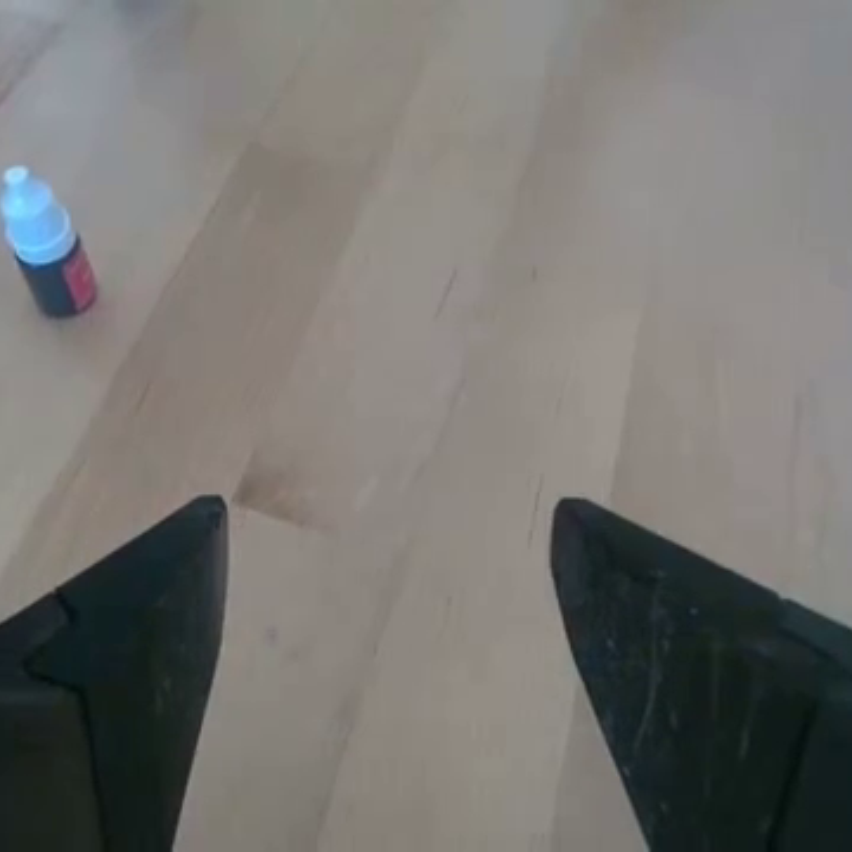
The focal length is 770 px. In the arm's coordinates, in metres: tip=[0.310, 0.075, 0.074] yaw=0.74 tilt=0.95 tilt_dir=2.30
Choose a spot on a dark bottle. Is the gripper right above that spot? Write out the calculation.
Dark bottle: pixel (46, 249)
Where the gripper would land: (356, 699)
Offset right in the picture: about -0.082 m
Offset up in the picture: about 0.107 m
Picture right, in the arm's axes = (cos(yaw), sin(yaw)) = (cos(0.74), sin(0.74)) = (0.738, 0.674)
Picture up, in the arm's axes = (-sin(yaw), cos(yaw)) = (-0.674, 0.738)
Move = offset right * picture right + offset up * picture up = -0.082 * (0.738, 0.674) + 0.107 * (-0.674, 0.738) = (-0.133, 0.024) m
Target = tip + move = (0.310, 0.075) + (-0.133, 0.024) = (0.177, 0.099) m
Distance to move = sqrt((-0.133)^2 + 0.024^2) = 0.135 m
Lined up (within 0.02 m)? 0.135 >= 0.02, so no
